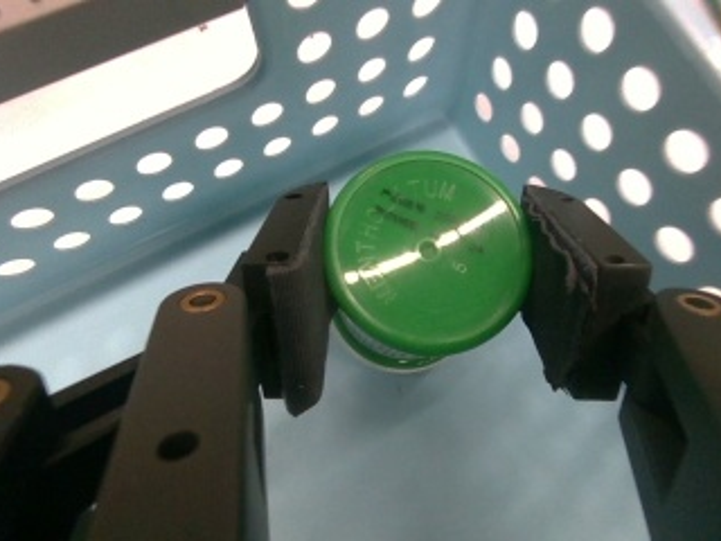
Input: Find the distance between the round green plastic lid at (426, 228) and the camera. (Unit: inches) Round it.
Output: The depth is 4 in.
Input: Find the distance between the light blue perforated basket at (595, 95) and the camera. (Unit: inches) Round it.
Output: The depth is 4 in.
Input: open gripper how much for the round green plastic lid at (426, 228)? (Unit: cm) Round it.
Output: About 4 cm.
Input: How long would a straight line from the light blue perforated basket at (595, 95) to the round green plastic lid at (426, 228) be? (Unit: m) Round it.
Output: ~0.05 m
